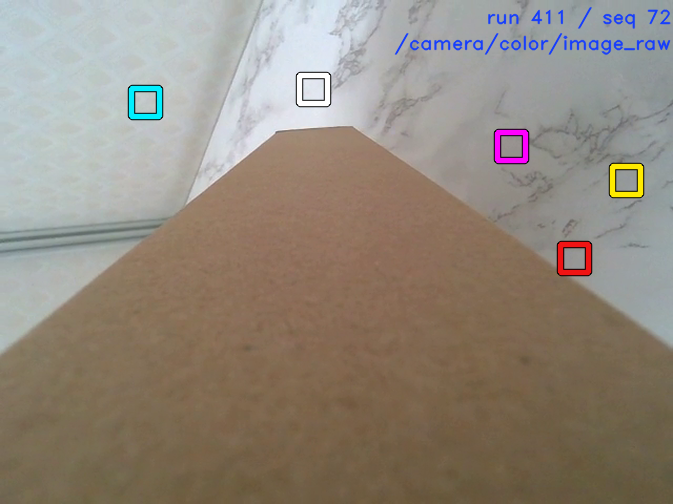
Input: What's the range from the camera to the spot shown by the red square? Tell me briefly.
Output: About 23.9 cm from the camera.
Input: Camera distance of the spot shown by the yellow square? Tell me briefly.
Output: Around 21.2 cm.
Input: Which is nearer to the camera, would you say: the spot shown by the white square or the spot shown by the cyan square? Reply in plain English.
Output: The spot shown by the white square, by the look of it.
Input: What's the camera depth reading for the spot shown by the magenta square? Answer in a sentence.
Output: I'd estimate 25.9 cm.
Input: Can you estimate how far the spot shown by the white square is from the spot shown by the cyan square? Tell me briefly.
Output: Best guess: 30.0 cm.
